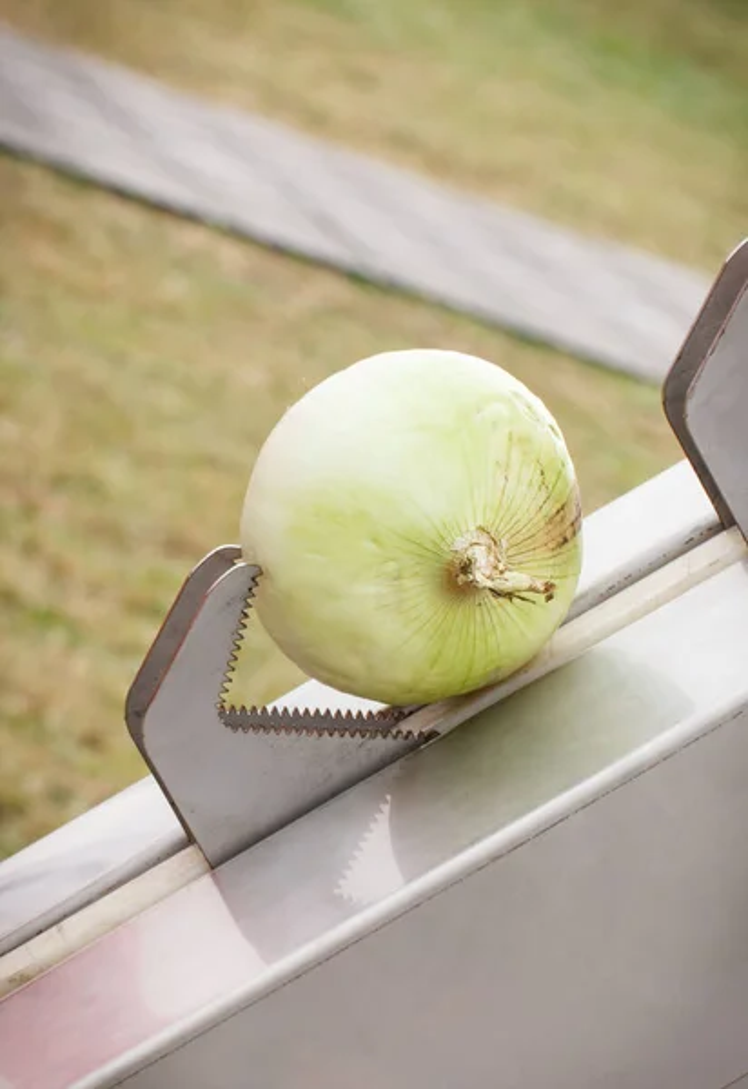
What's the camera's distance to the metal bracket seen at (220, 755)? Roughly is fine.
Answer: ~62 centimeters
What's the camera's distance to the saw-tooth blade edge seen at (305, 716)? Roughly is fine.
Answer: ~64 centimeters
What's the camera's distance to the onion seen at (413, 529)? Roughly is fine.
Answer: ~62 centimeters
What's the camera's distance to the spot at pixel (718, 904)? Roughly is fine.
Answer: ~66 centimeters
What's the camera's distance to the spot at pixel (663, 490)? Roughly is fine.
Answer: ~73 centimeters
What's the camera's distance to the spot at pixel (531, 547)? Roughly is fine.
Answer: ~63 centimeters
